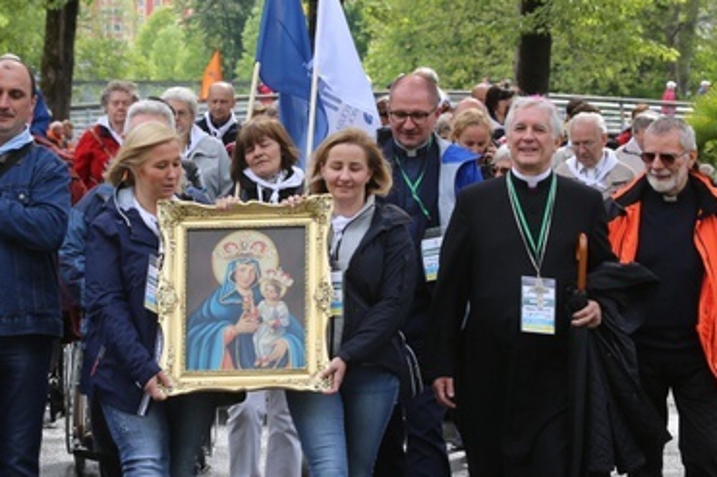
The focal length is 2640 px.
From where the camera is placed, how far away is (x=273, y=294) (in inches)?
371

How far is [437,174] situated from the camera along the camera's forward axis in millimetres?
11265

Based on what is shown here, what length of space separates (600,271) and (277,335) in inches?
49.3

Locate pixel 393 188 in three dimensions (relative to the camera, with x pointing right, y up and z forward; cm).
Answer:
(15, 21, 1123)

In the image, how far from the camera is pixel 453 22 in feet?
248

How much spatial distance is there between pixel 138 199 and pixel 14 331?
65cm

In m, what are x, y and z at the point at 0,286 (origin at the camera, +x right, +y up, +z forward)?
(-1.28, -0.17, 9.39)

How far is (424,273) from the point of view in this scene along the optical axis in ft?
34.1

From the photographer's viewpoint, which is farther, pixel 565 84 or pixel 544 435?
pixel 565 84

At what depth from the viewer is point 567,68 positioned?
2858 inches

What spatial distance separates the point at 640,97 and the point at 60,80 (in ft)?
123

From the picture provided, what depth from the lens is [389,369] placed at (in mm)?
9617

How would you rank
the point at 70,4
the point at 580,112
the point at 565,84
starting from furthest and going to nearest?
the point at 565,84 > the point at 70,4 > the point at 580,112

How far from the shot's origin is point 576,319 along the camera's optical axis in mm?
9572

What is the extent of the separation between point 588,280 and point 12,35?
46.8 metres

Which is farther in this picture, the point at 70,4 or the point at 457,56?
the point at 457,56

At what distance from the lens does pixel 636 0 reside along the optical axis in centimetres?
5194

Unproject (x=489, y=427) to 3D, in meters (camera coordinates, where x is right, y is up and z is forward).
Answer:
(0.49, -0.70, 9.86)

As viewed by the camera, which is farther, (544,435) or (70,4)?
(70,4)

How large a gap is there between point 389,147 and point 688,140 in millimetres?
1472

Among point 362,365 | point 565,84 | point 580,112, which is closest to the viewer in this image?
point 362,365

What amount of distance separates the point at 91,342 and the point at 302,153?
563cm

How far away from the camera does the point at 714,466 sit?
10.4 metres
